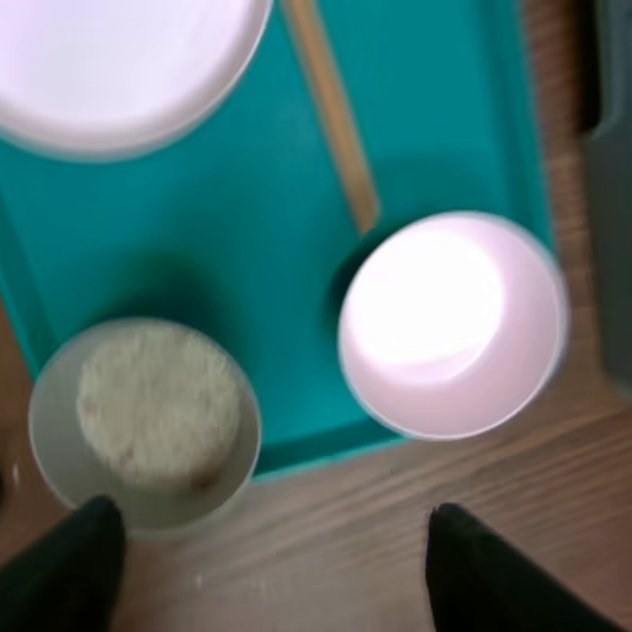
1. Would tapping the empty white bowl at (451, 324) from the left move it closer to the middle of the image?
No
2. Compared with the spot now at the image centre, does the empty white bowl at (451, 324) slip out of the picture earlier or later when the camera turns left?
Earlier
